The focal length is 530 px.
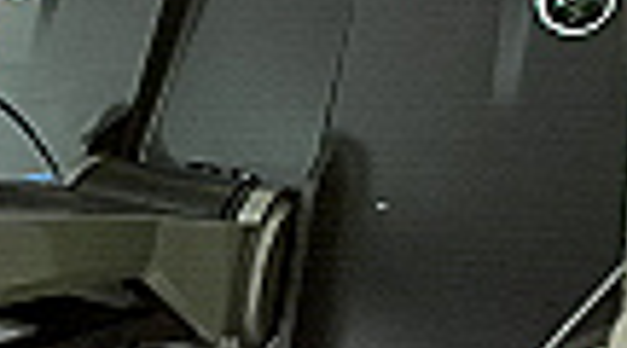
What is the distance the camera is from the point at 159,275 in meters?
0.274

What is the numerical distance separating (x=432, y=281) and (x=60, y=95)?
387 mm

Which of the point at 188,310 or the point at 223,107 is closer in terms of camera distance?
the point at 188,310

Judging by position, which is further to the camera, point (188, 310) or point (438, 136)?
point (438, 136)

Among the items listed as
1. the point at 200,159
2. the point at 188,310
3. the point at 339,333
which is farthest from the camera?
the point at 200,159

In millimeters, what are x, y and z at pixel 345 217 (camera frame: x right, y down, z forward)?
(25, 33, 408)

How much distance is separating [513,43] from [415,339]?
23.9 centimetres

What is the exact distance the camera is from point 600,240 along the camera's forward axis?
0.372 meters

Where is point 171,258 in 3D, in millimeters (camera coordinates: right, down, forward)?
(-75, 44, 280)

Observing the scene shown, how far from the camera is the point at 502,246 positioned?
386 millimetres

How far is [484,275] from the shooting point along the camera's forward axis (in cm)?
38.5

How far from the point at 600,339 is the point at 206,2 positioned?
0.449 metres

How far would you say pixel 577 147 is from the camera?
388 mm

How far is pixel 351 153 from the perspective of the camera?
0.420 m

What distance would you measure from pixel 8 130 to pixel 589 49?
52.4 centimetres

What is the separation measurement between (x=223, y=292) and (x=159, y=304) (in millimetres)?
53

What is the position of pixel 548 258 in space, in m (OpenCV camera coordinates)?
(0.167, 0.060, 0.378)

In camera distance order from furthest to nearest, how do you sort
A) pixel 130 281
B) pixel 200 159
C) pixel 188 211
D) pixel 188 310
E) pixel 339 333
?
pixel 200 159, pixel 339 333, pixel 188 211, pixel 188 310, pixel 130 281

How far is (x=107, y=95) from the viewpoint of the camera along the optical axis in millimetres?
497

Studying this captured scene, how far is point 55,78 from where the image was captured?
0.514m

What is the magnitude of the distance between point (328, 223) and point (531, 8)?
233 mm

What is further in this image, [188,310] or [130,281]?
[188,310]

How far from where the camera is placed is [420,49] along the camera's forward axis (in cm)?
42.6
